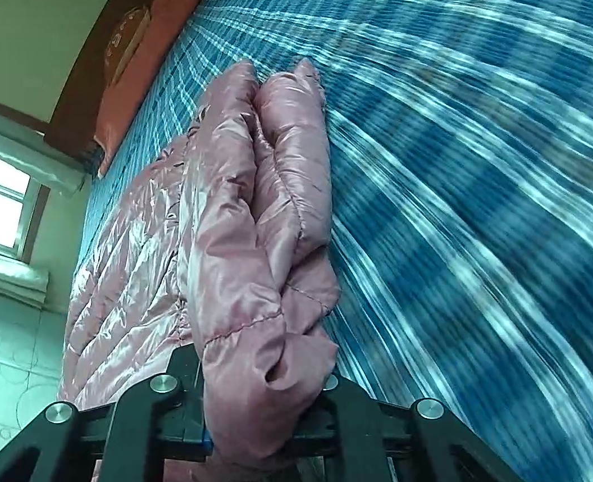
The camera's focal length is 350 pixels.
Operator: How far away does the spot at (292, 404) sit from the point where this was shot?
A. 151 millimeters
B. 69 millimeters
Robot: B. 69 millimeters
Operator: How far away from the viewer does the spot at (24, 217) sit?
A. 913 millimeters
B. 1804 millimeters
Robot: B. 1804 millimeters
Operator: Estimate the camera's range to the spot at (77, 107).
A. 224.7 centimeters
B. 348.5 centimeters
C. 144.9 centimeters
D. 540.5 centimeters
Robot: C. 144.9 centimeters
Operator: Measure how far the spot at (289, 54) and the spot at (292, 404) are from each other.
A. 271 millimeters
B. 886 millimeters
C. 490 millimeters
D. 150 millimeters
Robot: A. 271 millimeters
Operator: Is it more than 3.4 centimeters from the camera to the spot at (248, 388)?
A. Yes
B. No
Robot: A. Yes
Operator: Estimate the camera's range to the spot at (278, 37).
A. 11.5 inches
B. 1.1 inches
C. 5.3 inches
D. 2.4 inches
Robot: A. 11.5 inches
